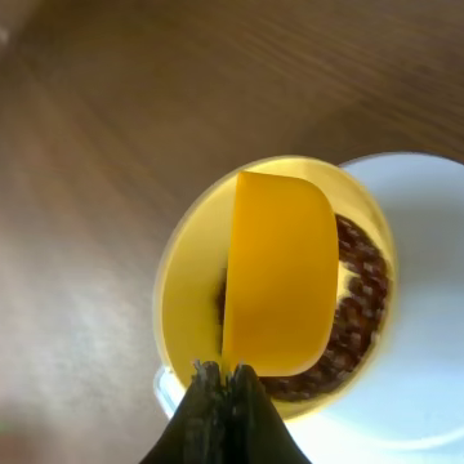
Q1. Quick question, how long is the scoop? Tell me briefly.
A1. It's 58 millimeters long.

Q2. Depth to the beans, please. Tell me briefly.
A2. Somewhere near 187 millimeters.

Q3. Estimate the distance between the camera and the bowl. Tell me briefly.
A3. Roughly 210 millimeters from the viewpoint.

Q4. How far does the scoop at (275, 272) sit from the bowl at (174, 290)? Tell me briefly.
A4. Around 109 millimeters.

